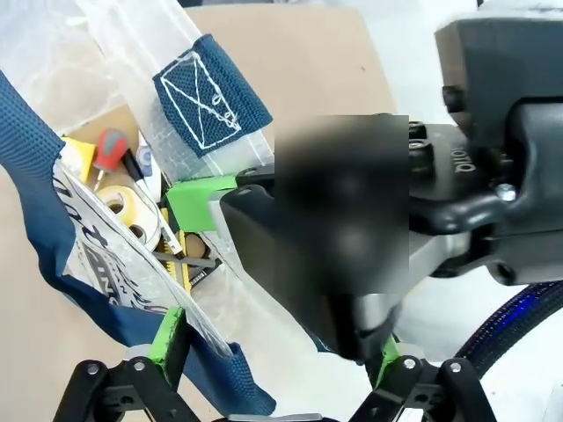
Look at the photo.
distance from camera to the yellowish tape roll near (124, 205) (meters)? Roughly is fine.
0.34
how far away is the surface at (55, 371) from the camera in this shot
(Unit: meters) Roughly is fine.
0.28
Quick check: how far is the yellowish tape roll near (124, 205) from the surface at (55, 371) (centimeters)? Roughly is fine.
23
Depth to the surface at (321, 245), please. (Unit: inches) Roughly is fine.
3
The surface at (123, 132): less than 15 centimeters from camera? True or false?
False
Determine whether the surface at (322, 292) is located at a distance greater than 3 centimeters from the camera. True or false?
True
